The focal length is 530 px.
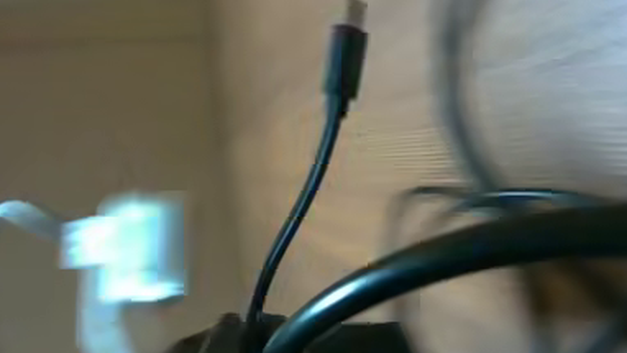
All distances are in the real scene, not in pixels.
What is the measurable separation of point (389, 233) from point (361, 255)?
4.8cm

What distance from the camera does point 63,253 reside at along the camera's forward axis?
711 mm

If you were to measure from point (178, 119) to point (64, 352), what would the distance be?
35.9 centimetres

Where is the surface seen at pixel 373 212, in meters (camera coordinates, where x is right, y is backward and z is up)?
(0.034, -0.318, -0.021)

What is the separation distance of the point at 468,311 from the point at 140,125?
60.3cm

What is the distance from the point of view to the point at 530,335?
0.207 m

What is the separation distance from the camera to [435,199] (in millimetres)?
252

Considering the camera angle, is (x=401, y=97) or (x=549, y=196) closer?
(x=549, y=196)

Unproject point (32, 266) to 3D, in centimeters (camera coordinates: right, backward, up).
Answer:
(-38.5, -69.8, -12.4)

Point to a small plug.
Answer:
[347,50]

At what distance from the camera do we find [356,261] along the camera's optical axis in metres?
0.351

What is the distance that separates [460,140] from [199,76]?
1.962 feet

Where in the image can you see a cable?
(558, 230)

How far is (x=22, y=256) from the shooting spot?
0.694 m

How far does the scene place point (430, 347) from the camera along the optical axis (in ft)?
0.915

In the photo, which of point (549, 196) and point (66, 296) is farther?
point (66, 296)

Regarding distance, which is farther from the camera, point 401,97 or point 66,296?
point 66,296

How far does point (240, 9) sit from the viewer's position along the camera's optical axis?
54.8 cm

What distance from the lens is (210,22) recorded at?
0.711 metres
